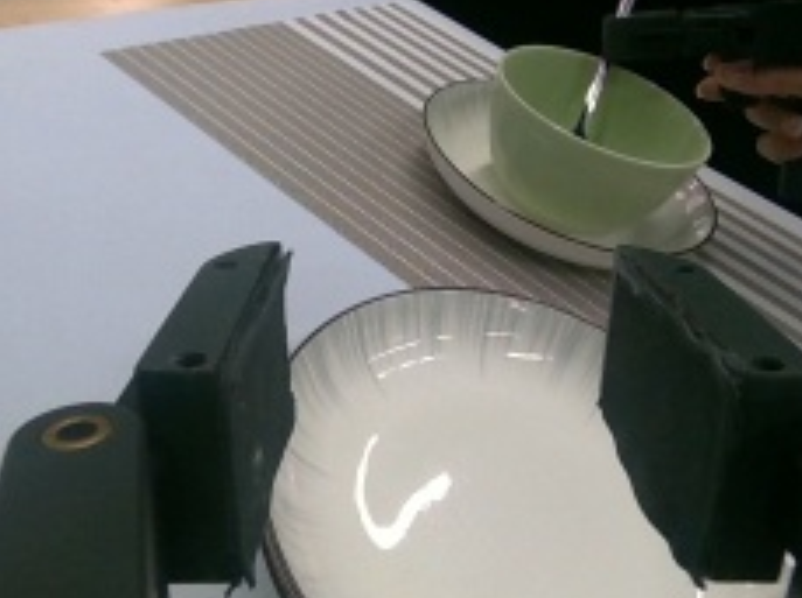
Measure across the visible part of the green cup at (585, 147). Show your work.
Actual span ≈ 10.2 cm
Endpoints: (493, 110), (681, 186)
Apparent span = sqrt((681 - 493)^2 + (186 - 110)^2) = 203 px
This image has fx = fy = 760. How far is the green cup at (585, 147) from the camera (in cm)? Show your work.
Depth = focal length * actual span / apparent span = 760 * 10.2 / 203 = 38.2 cm
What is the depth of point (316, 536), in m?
0.230
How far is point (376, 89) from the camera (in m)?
0.510
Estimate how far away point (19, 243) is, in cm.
31.4
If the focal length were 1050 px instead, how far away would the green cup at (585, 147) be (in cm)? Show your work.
Depth = focal length * actual span / apparent span = 1050 * 10.2 / 203 = 52.8 cm
